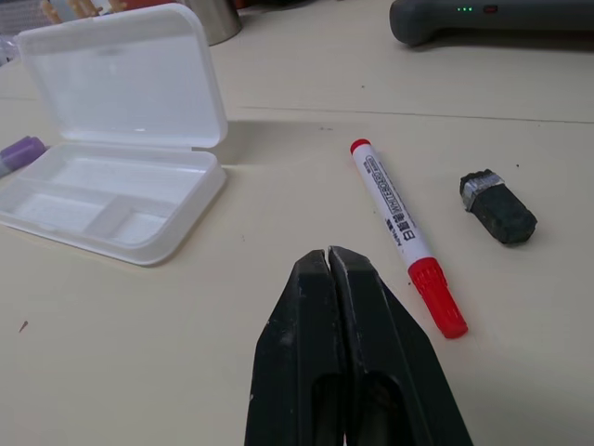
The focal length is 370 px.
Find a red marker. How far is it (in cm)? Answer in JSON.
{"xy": [425, 273], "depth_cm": 15.6}
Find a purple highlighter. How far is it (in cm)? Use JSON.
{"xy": [25, 150], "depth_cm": 36.2}
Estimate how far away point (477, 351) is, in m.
0.15
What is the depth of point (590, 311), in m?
0.15
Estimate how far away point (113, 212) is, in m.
0.26
